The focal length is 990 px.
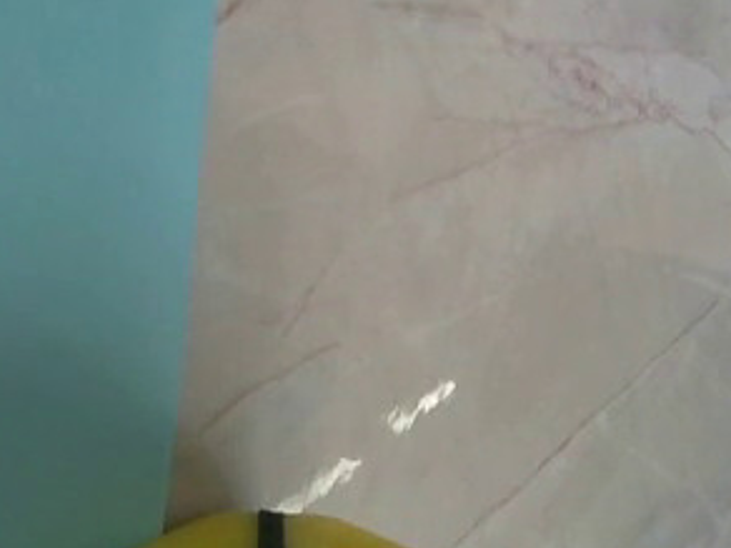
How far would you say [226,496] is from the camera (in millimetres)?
93

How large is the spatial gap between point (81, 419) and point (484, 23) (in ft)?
0.198

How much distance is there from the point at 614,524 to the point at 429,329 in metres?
0.069

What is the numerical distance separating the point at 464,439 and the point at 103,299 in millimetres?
60

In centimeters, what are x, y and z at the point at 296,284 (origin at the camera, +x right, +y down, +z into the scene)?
(-0.7, 0.1, 9.4)

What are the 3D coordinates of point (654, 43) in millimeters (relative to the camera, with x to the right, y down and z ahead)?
(40, -32, 138)

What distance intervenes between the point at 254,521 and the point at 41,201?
0.036 metres

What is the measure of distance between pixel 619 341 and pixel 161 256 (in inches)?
3.53

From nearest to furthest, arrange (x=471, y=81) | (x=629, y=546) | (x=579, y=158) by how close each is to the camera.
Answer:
(x=471, y=81), (x=579, y=158), (x=629, y=546)

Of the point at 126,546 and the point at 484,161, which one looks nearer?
the point at 126,546

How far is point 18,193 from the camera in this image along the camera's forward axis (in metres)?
0.068

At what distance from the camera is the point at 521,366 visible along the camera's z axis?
0.130 metres

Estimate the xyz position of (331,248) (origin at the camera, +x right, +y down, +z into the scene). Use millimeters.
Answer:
(-3, -3, 96)

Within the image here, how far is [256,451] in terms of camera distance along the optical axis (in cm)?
9.5

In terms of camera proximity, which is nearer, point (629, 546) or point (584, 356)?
point (584, 356)

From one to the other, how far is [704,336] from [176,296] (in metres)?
0.119

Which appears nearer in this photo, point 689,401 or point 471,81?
point 471,81

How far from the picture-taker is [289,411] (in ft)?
0.318

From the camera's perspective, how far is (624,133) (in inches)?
5.38

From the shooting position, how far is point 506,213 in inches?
4.68

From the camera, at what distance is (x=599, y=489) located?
156mm

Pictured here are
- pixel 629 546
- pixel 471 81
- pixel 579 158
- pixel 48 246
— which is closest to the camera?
pixel 48 246

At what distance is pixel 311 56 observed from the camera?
88 millimetres
